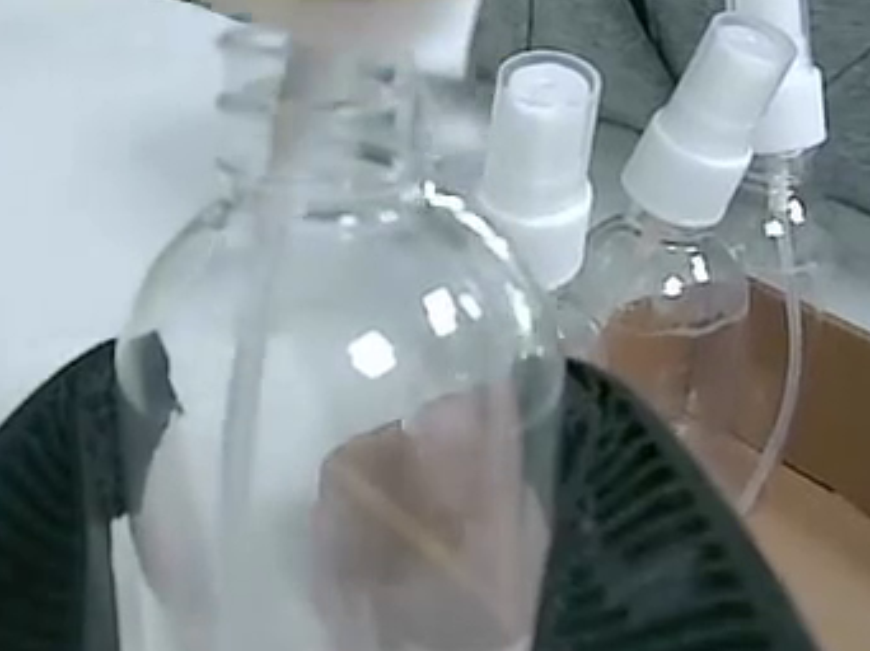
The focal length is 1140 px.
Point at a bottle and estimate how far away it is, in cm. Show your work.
Location: (342, 545)
Edge pixels: (123, 427), (555, 427)
Span in the image = 555 - 123 = 432 px
Actual span ~ 4.2 cm
Depth = focal length * actual span / span in the image = 1140 * 4.2 / 432 = 11.1 cm
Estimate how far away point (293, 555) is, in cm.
10.9
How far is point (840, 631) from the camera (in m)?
0.279
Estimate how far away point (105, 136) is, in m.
0.515
